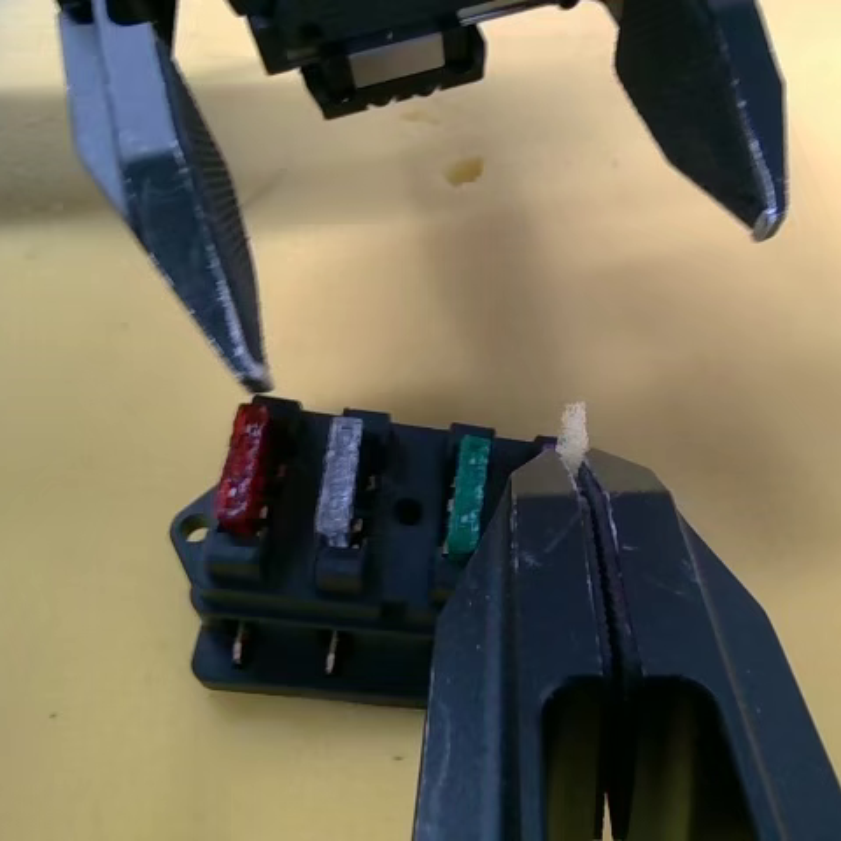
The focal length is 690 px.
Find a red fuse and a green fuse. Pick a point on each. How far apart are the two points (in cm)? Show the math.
Red fuse: pixel (240, 494), depth ≈ 10.8 cm
Green fuse: pixel (463, 535), depth ≈ 11.3 cm
Offset across the image ≈ 3.6 cm
Depth offset = 11.3 - 10.8 = 0.5 cm
Distance = sqrt(offset across the image^2 + depth offset^2) = sqrt(3.6^2 + 0.5^2) = 3.6 cm
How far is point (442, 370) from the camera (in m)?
0.161
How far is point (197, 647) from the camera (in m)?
0.120
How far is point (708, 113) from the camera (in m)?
0.110
